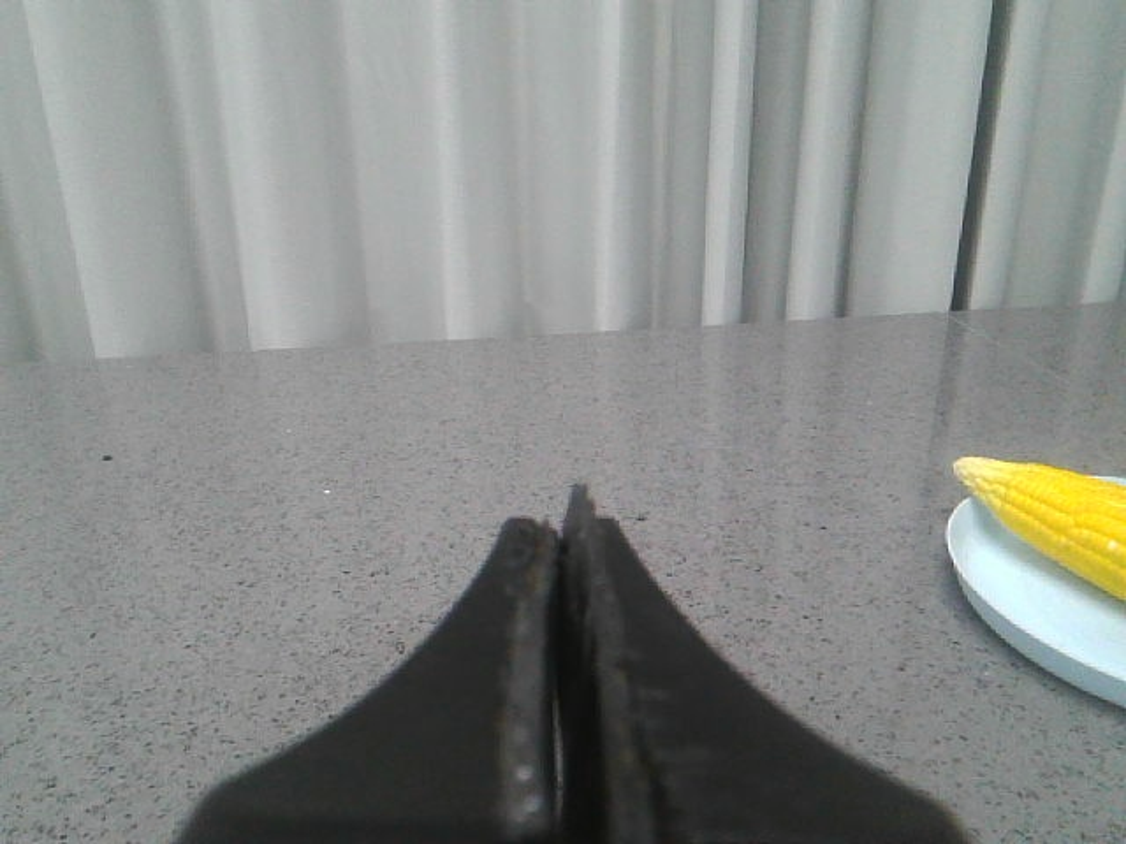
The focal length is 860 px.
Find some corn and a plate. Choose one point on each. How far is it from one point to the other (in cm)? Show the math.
Corn: at (1068, 514), depth ≈ 39.5 cm
Plate: at (1049, 614), depth ≈ 38.4 cm
Gap across the image ≈ 4.5 cm
Depth gap = 39.5 − 38.4 = 1.1 cm
Total distance = √(gap across the image² + depth gap²) = √(4.5² + 1.1²) = 4.6 cm
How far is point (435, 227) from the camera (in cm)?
75.8
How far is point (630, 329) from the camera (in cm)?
80.2
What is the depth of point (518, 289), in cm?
79.7
